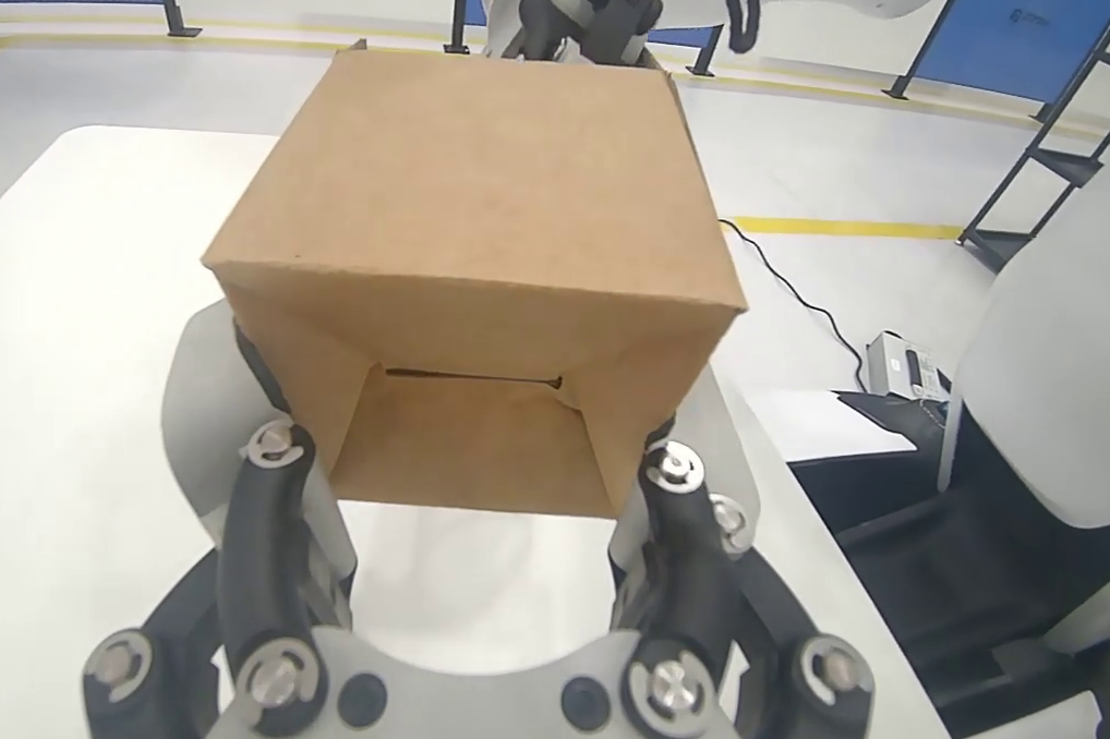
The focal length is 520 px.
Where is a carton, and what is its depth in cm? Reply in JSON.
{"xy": [474, 207], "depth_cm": 8.4}
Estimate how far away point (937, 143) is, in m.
2.640
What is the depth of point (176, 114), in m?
1.968
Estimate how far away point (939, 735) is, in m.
0.231
